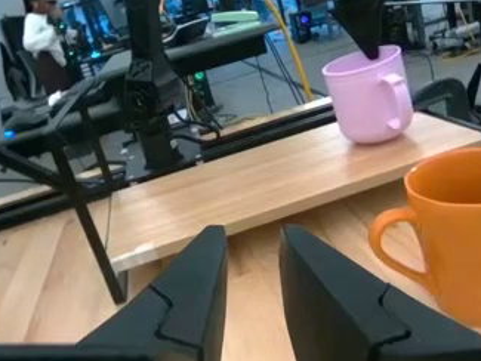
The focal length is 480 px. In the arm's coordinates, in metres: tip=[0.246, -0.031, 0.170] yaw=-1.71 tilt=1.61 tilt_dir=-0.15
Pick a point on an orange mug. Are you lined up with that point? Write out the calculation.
Orange mug: at (477, 235)
Going straight down, the gripper lands: below the picture
Offset right in the picture ~ 0.121 m
Offset up in the picture ~ 0.157 m
Picture right, in the arm's axes = (cos(yaw), sin(yaw)) = (cos(-1.71), sin(-1.71)) = (-0.139, -0.990)
Picture up, in the arm's axes = (-sin(yaw), cos(yaw)) = (0.990, -0.139)
Move = offset right * picture right + offset up * picture up = 0.121 * (-0.139, -0.990) + 0.157 * (0.990, -0.139) = (0.139, -0.142) m
Target = tip + move = (0.246, -0.031) + (0.139, -0.142) = (0.385, -0.173) m
Distance to move = sqrt(0.139**2 + (-0.142)**2) = 0.199 m
Lined up (within 0.02 m)? 0.199 >= 0.02, so no
